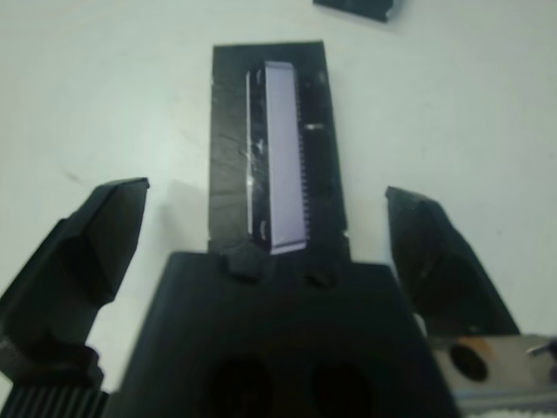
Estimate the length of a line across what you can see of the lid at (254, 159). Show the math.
Real size ≈ 5.3 cm
Edge pixels: (210, 161), (336, 157)
Size in pixels = √((336 − 210)² + (161 − 157)²) = 126 px
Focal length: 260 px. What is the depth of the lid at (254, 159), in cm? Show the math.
Distance from the camera = focal length × real size ÷ size in pixels = 260 × 5.3 ÷ 126 = 10.9 cm
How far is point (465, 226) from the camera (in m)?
0.12
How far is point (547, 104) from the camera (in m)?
0.14
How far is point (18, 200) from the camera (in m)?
0.13
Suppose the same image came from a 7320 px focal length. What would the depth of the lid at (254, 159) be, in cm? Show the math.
Distance from the camera = focal length × real size ÷ size in pixels = 7320 × 5.3 ÷ 126 = 307.9 cm
